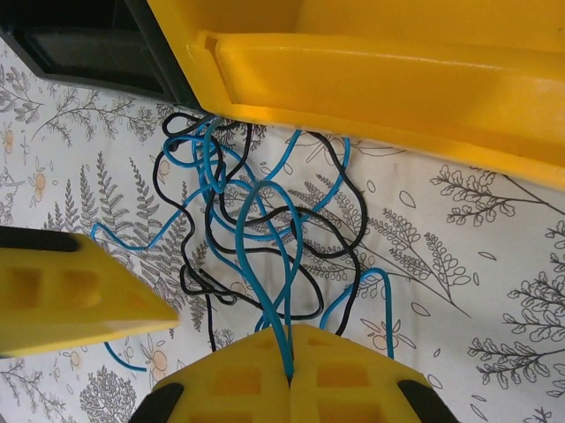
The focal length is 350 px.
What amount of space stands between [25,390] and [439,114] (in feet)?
1.070

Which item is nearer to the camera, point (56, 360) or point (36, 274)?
point (36, 274)

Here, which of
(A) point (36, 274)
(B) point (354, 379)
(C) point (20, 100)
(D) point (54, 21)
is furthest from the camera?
(C) point (20, 100)

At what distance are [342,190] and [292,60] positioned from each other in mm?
55

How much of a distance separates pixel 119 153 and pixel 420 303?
0.171 metres

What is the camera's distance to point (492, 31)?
0.100 m

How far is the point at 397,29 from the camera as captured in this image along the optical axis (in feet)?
0.370

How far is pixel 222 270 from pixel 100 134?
117mm

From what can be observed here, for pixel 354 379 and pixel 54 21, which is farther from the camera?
pixel 54 21

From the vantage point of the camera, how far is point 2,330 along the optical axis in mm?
85

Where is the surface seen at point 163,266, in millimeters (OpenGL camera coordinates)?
(-62, -28, -176)

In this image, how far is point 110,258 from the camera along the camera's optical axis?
0.104 metres

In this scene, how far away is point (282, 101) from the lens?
0.096m

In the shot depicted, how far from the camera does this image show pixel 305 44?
0.271 feet

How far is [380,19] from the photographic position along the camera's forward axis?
0.379ft

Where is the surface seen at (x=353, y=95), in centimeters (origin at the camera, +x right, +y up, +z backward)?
(1.7, 2.8, -8.3)

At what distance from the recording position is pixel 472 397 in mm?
107

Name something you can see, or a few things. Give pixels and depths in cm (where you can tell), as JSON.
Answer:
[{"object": "blue cable", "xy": [275, 300]}, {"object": "yellow bin", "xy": [371, 79], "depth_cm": 7.8}, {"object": "black bin", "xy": [80, 48], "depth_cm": 13.6}, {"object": "flowered tablecloth", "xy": [477, 265], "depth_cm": 10.6}, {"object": "black cable", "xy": [349, 248]}]
